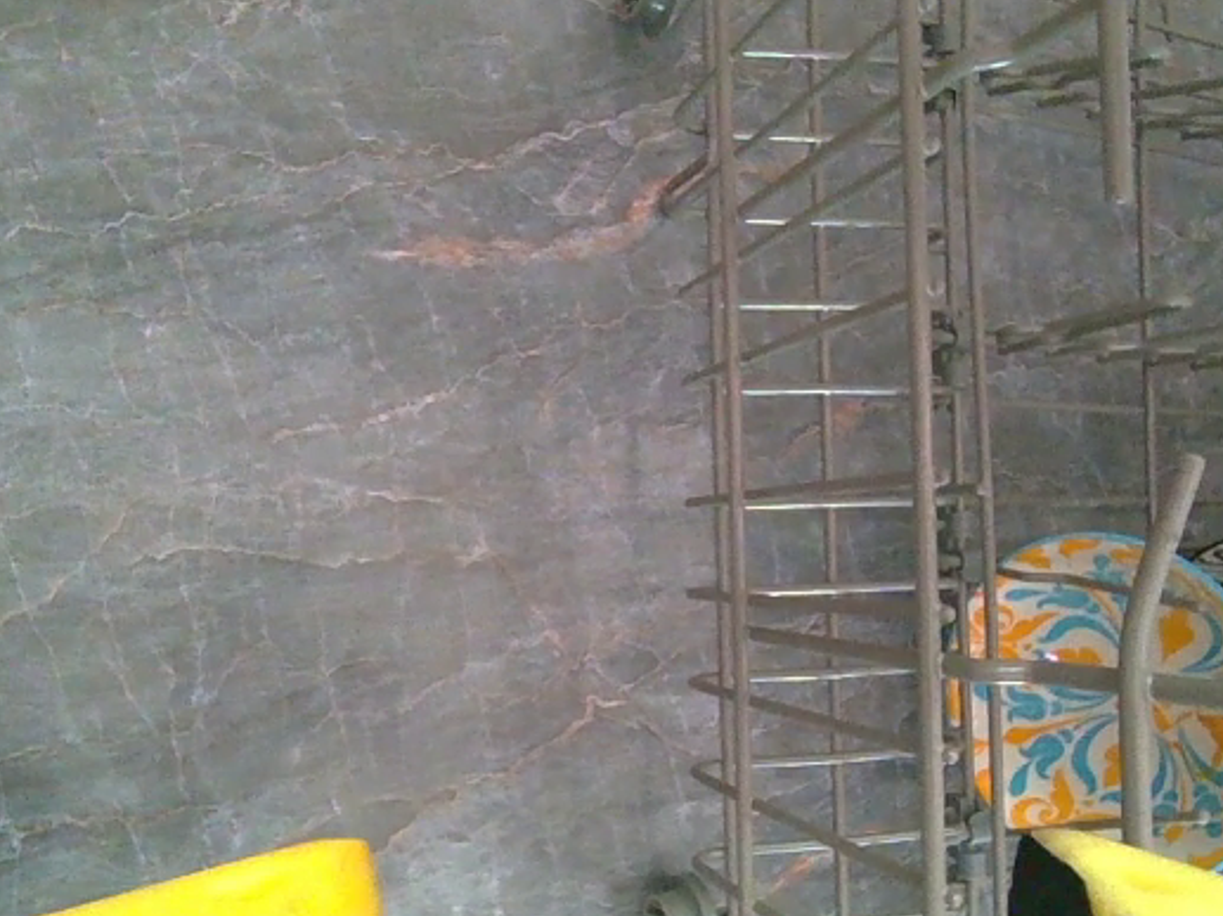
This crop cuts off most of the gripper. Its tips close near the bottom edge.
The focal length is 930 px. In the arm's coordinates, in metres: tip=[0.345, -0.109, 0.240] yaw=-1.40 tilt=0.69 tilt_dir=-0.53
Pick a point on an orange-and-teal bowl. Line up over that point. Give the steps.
Orange-and-teal bowl: at (1070, 713)
Spot straight below the gripper: (368, 688)
Error right in the picture ≈ 0.261 m
Error up in the picture ≈ -0.023 m
Picture right, in the arm's axes = (cos(yaw), sin(yaw)) = (cos(-1.40), sin(-1.40)) = (0.170, -0.985)
Picture up, in the arm's axes = (-sin(yaw), cos(yaw)) = (0.985, 0.170)
Move = error right × picture right + error up × picture up = 0.261 × (0.170, -0.985) + (-0.023) × (0.985, 0.170) = (0.022, -0.261) m
New position = tip + move = (0.345, -0.109) + (0.022, -0.261) = (0.367, -0.370) m
Distance to move = √(0.022² + (-0.261)²) = 0.262 m
Already lined up (within 0.02 m)? 0.262 ≥ 0.02, so no
